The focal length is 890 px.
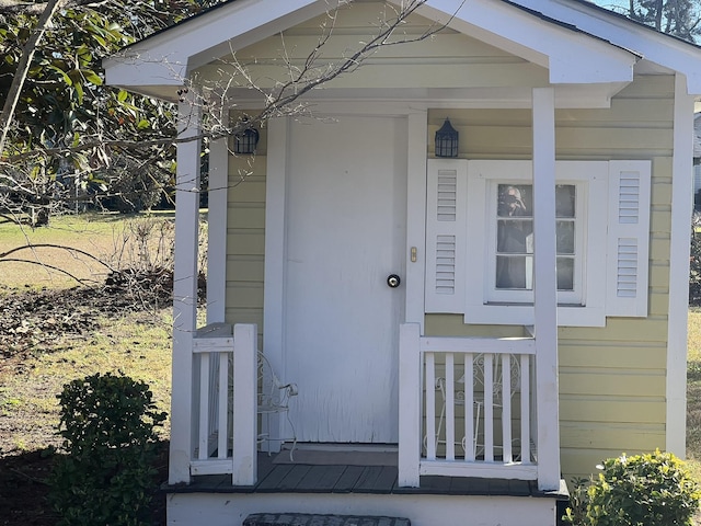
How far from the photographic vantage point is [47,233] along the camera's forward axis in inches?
813

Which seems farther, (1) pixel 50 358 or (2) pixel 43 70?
(1) pixel 50 358

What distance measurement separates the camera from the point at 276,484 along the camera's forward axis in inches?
190

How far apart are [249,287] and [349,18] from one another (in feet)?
6.21

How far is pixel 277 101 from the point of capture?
154 inches

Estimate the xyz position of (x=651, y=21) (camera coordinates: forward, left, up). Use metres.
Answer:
(22.75, -7.67, 6.16)

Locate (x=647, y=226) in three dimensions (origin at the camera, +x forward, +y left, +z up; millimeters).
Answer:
(5445, -1815, 224)

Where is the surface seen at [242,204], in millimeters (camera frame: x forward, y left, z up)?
(5688, 688, 374)

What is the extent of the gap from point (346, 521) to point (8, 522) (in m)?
2.10

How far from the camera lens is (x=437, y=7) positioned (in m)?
4.41

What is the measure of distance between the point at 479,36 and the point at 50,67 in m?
2.59

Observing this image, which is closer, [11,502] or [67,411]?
[67,411]

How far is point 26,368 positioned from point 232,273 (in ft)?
16.2

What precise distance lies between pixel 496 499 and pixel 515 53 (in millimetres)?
2279

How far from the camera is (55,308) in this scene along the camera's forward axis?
12203mm

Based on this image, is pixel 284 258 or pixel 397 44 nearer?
pixel 397 44

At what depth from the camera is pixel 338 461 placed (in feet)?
17.8

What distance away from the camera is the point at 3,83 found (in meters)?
5.54

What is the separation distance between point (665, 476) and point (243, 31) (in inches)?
115

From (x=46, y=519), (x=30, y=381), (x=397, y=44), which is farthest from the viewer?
(x=30, y=381)

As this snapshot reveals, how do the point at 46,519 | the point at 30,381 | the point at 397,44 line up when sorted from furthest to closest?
the point at 30,381 → the point at 46,519 → the point at 397,44

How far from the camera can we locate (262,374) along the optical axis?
5.62 metres

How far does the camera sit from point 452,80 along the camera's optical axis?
14.9 feet
